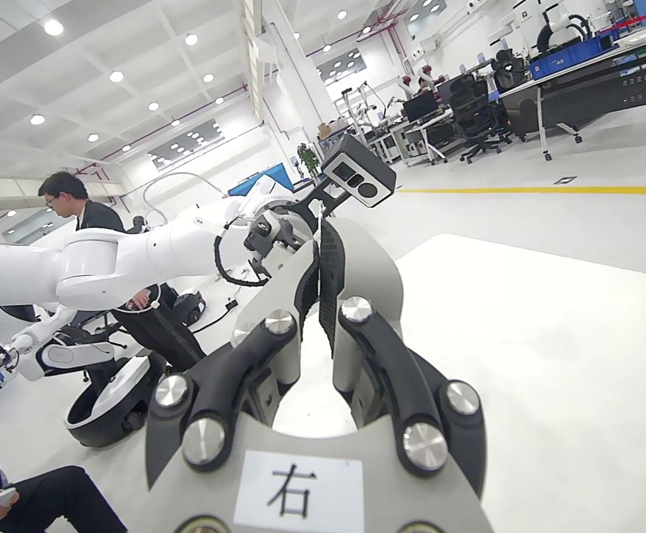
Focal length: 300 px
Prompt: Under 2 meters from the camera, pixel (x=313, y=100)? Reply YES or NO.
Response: NO

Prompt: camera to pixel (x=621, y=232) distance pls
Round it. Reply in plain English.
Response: Pixel (x=621, y=232) has a depth from the camera of 1.6 meters.

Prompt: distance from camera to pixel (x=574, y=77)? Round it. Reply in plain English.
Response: From the viewpoint of this photo, pixel (x=574, y=77) is 2.5 meters away.

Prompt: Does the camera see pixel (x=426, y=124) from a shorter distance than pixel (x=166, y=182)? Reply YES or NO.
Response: YES

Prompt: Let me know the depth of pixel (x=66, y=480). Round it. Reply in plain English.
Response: The depth of pixel (x=66, y=480) is 0.9 meters.

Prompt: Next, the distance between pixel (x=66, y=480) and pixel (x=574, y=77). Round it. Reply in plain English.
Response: The straight-line distance between pixel (x=66, y=480) and pixel (x=574, y=77) is 4.1 meters.

